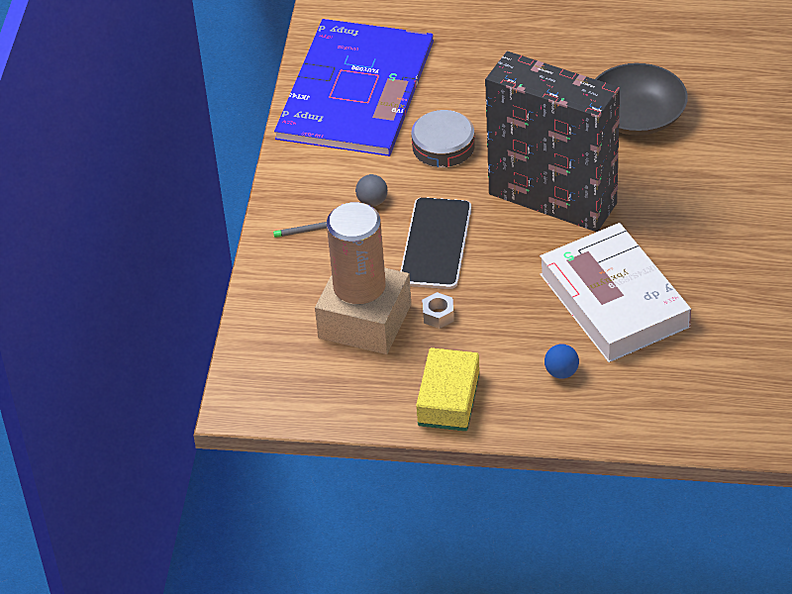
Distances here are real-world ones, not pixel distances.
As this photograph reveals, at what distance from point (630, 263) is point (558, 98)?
0.230m

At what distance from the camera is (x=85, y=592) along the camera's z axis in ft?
10.752

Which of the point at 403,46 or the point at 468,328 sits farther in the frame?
the point at 403,46

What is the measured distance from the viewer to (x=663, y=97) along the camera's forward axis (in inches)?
127.60

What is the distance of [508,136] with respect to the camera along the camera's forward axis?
304.3cm

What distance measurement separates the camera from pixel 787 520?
381.3 centimetres

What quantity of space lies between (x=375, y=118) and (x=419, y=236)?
0.228 m

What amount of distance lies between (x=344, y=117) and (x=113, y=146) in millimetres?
329

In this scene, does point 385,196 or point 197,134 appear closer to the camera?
point 385,196

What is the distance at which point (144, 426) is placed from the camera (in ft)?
11.733

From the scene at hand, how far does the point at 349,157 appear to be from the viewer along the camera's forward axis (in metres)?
3.205

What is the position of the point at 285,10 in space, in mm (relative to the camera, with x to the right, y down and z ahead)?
(-221, -575, 4736)

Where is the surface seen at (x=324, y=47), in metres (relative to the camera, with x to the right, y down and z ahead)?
(-0.101, -0.353, 3.338)

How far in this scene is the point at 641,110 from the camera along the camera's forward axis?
3233 millimetres

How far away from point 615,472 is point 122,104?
3.095ft

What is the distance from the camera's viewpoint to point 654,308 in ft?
9.654

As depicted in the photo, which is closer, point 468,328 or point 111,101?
point 468,328
